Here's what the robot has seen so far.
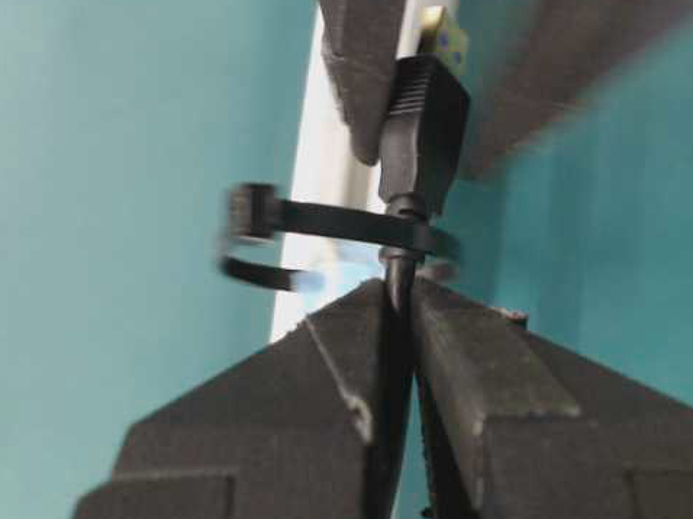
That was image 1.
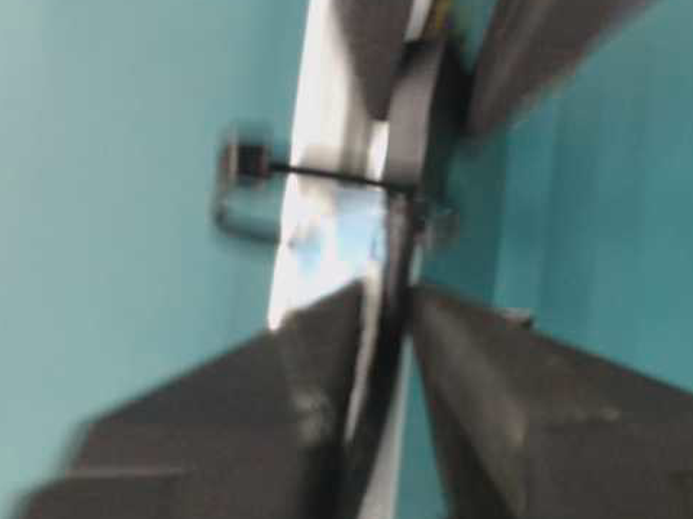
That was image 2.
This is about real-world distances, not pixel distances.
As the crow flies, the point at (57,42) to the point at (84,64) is 0.9 centimeters.
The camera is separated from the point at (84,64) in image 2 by 22.6 centimeters.
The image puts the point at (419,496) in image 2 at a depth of 20.8 centimeters.
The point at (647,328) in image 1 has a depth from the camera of 22.4 centimeters.
